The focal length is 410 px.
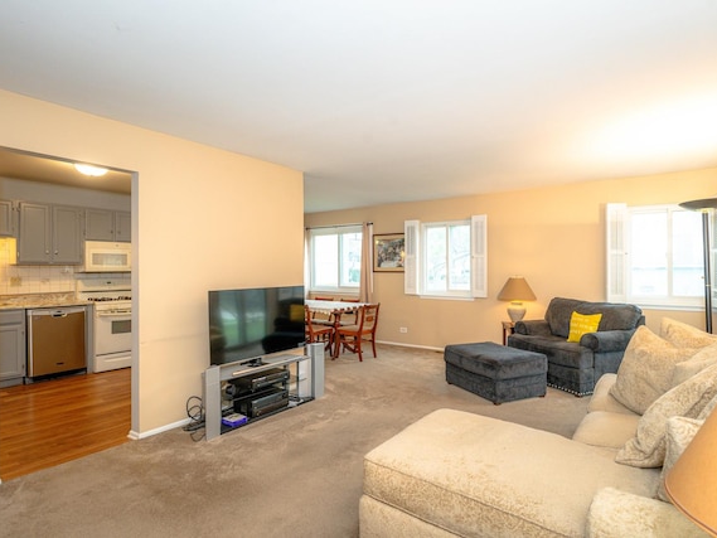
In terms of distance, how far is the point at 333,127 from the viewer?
331 cm

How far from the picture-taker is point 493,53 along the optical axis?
2.15 m

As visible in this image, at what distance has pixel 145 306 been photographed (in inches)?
131

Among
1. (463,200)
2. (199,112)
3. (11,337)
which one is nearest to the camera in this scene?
(199,112)

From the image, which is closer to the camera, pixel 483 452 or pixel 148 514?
pixel 483 452

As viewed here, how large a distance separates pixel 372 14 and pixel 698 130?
312 cm

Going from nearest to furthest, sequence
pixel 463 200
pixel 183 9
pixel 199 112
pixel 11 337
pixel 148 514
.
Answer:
pixel 183 9 < pixel 148 514 < pixel 199 112 < pixel 11 337 < pixel 463 200

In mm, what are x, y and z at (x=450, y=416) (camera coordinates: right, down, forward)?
(526, 841, 2332)

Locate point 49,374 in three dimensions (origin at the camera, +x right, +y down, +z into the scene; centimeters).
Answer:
(-378, 130, 506)

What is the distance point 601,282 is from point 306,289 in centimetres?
526

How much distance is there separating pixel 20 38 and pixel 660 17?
9.94ft

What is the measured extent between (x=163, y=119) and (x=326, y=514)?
9.65 ft

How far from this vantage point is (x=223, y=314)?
11.6ft

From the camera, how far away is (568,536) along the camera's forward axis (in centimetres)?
132

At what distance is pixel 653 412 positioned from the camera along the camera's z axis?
5.38ft

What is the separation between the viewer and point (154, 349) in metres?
3.40

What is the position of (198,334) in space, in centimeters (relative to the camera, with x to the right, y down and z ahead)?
(-145, 59, 373)

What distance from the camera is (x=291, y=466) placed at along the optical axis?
111 inches

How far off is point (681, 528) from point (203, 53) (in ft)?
8.86

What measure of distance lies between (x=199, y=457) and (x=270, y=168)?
113 inches

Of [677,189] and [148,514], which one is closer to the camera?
[148,514]

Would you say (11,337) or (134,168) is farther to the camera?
(11,337)

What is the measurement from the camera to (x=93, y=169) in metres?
3.31
